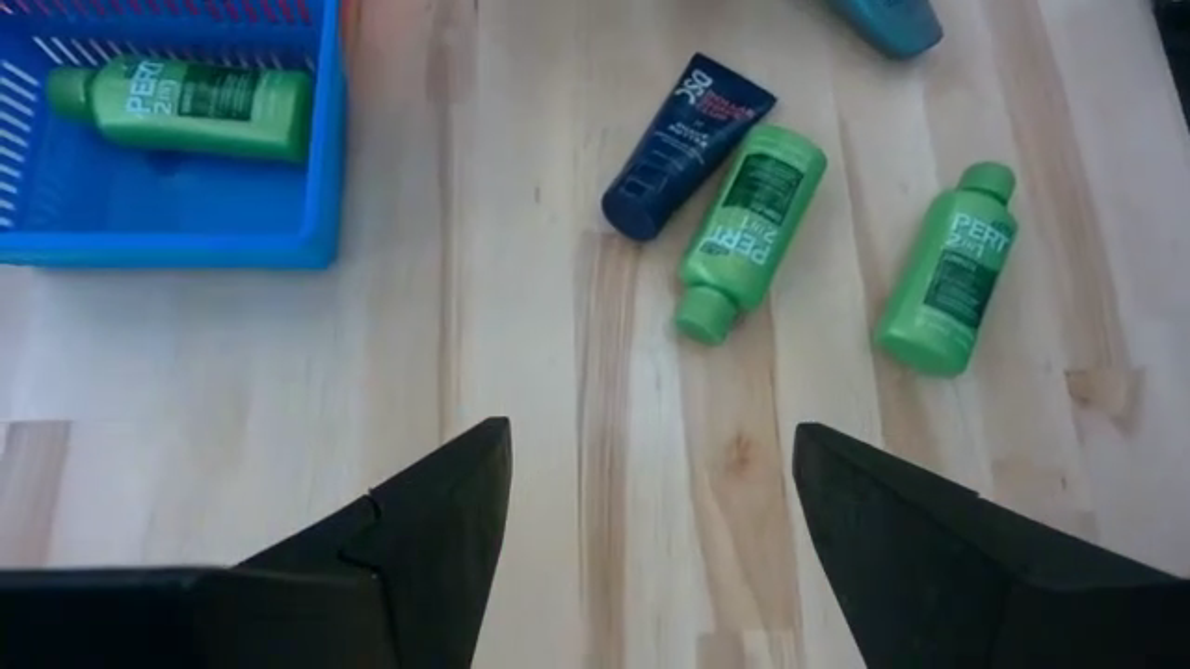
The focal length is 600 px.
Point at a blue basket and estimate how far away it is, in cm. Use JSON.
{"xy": [108, 205], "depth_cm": 25.2}
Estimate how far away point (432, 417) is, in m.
0.242
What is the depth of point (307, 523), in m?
0.228
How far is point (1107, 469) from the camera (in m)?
0.257
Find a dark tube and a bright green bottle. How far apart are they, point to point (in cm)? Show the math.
Dark tube: pixel (716, 103), depth: about 27.3 cm
Bright green bottle: pixel (171, 104), depth: about 23.9 cm
Gap across the image: about 22.5 cm
Depth gap = 27.3 - 23.9 = 3.4 cm
Total distance = sqrt(gap across the image^2 + depth gap^2) = sqrt(22.5^2 + 3.4^2) = 22.8 cm
